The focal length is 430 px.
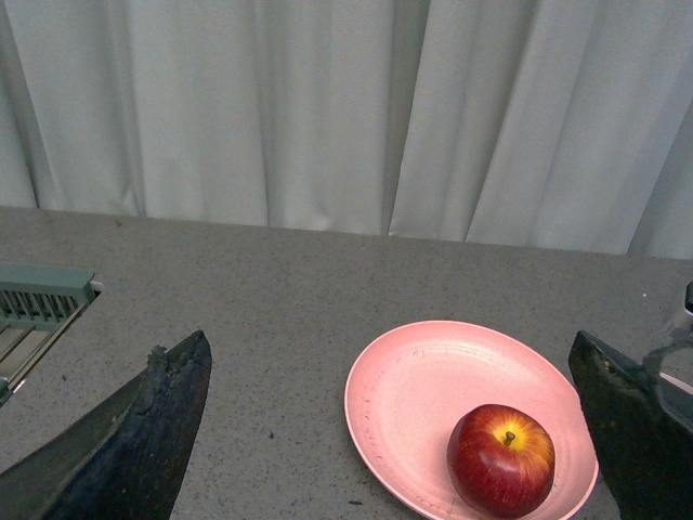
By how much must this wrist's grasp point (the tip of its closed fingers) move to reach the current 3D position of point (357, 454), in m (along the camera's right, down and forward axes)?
(0.000, 0.146, 0.275)

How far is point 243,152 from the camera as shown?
64.7 cm

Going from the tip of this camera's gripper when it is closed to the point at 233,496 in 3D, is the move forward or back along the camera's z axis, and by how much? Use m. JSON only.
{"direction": "forward", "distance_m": 0.238}

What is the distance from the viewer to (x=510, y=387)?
44.6 cm

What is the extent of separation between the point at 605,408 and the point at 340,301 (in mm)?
478

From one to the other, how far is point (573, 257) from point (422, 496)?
504 mm

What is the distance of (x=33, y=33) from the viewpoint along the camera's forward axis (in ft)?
1.864

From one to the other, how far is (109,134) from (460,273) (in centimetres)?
57.0

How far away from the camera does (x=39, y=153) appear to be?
68.3 centimetres

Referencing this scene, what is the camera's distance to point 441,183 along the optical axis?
650mm

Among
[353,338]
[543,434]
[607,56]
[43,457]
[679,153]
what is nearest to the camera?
[43,457]

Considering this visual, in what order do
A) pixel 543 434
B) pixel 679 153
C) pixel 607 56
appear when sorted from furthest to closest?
pixel 679 153, pixel 607 56, pixel 543 434

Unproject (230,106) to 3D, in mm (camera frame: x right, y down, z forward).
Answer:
(-164, -226, 609)

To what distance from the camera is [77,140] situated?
654 mm

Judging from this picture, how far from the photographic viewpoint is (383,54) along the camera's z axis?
55.8 cm

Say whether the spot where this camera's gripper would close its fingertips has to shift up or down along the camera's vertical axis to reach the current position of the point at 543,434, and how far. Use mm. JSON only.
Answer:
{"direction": "down", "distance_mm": 108}

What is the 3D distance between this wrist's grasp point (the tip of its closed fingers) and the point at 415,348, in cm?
38.8

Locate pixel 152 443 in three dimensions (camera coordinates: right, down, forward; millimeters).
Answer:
(-33, 31, 74)

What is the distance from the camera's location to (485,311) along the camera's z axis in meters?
0.562

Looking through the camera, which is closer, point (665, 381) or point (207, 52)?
point (665, 381)

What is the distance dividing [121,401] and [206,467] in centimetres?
33.1

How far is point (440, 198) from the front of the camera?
2.183ft

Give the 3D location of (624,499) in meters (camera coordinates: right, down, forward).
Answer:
(0.054, 0.045, 0.083)

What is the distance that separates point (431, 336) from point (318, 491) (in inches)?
8.21

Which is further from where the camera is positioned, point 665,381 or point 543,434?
point 543,434

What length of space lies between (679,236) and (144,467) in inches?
33.21

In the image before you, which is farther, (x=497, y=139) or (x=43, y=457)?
(x=497, y=139)
